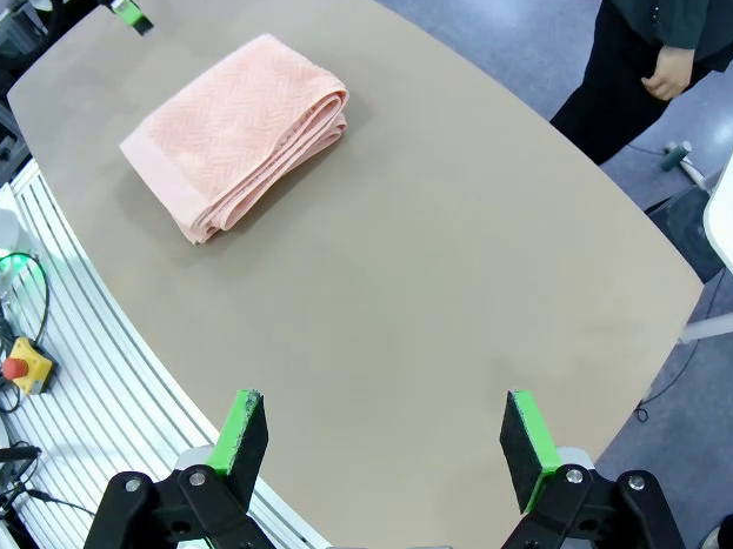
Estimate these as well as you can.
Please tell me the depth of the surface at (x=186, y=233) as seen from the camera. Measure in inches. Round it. In camera coordinates, the surface at (x=186, y=233) has a depth of 19 in.
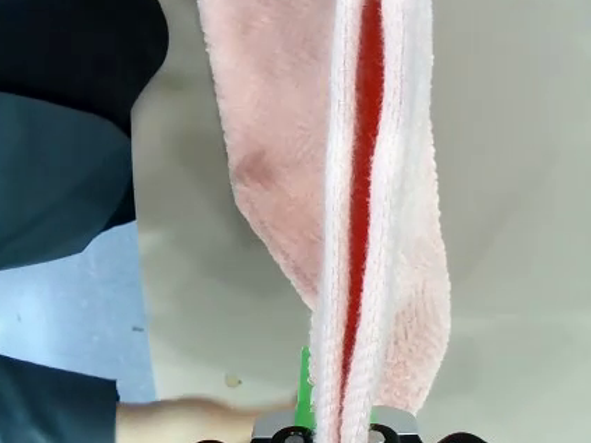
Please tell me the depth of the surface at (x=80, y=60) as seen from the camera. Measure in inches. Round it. In camera coordinates, the surface at (x=80, y=60) has a depth of 16 in.
